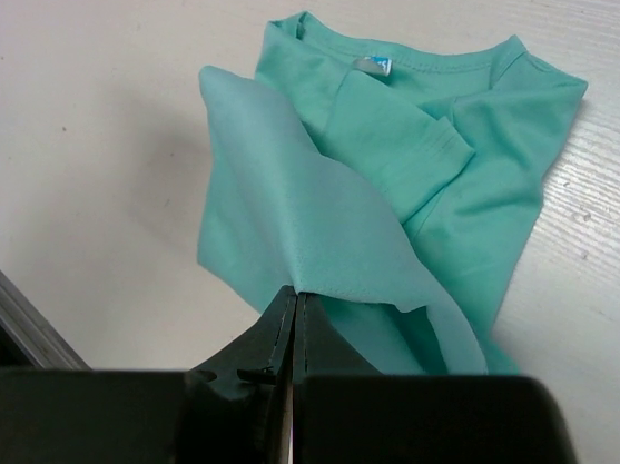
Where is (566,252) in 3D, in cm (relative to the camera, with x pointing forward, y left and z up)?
(25.1, -15.0, -1.2)

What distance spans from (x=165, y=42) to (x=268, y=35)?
150 mm

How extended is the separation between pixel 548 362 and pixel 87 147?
0.488 metres

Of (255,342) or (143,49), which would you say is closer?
(255,342)

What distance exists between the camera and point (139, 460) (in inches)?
1.15

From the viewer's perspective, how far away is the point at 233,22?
394 millimetres

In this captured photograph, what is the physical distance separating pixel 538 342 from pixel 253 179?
0.643 feet

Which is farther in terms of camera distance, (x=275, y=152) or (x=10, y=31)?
(x=10, y=31)

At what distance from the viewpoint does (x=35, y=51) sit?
0.559 m

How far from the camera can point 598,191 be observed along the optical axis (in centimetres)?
24.5

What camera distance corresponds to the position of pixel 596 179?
9.70 inches

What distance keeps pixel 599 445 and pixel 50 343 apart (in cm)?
53.6

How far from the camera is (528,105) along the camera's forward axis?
0.794 ft

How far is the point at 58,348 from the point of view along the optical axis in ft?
1.624

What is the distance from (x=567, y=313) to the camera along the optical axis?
0.814ft

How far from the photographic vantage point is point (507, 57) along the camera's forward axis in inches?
10.23

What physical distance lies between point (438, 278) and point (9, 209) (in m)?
0.557

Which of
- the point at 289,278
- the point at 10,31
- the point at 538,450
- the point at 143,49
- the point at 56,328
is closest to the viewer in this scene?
the point at 538,450

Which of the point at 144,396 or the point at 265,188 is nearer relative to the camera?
the point at 144,396

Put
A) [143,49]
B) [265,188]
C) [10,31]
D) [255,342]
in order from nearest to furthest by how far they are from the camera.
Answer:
1. [255,342]
2. [265,188]
3. [143,49]
4. [10,31]

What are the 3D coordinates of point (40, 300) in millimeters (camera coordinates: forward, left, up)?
(517, 321, -82)

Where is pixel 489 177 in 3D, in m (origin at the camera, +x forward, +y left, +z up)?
(0.257, -0.106, 0.032)

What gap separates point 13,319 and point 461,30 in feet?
1.937
